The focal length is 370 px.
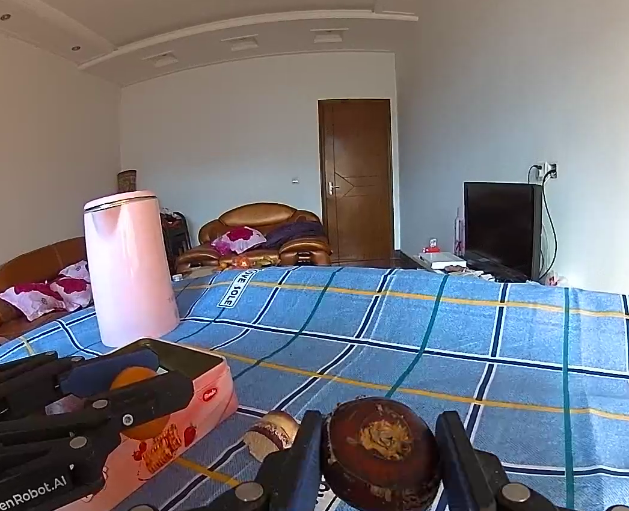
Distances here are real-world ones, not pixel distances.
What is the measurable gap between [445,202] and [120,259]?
9.375ft

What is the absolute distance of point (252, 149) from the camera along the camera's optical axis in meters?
4.337

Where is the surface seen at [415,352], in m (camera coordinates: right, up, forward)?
(0.107, -0.103, 0.373)

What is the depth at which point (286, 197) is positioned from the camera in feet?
14.574

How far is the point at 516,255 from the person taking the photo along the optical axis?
154.6 cm

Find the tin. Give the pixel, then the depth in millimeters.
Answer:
(206, 392), 275 millimeters

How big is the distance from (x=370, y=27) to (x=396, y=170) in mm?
1851

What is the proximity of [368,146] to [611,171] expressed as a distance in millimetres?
3570

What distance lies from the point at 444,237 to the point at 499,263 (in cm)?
134.1

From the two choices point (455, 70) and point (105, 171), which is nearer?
point (455, 70)

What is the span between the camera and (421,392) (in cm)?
29.7

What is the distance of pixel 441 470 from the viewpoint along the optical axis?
0.086 m

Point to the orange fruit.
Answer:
[148,428]

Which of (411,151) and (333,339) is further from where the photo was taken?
(411,151)

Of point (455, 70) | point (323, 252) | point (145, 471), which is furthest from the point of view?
point (323, 252)

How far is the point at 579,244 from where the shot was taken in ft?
4.202

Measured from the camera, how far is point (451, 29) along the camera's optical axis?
96.59 inches

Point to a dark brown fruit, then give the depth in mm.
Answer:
(382, 455), 90 mm

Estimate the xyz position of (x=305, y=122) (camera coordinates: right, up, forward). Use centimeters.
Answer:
(-15.9, 163.4, 433.3)

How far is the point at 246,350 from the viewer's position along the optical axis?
0.427 meters
